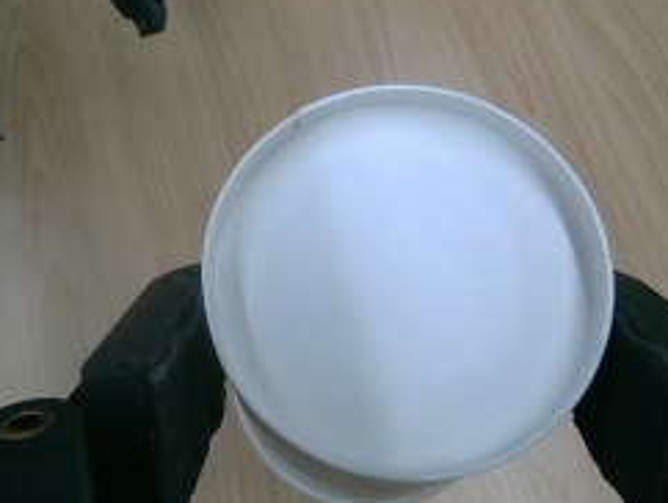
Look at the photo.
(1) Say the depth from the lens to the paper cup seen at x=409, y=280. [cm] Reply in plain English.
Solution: The camera sees the paper cup seen at x=409, y=280 at a depth of 8.2cm.
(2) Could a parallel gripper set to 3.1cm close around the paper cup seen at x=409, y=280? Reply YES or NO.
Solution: NO
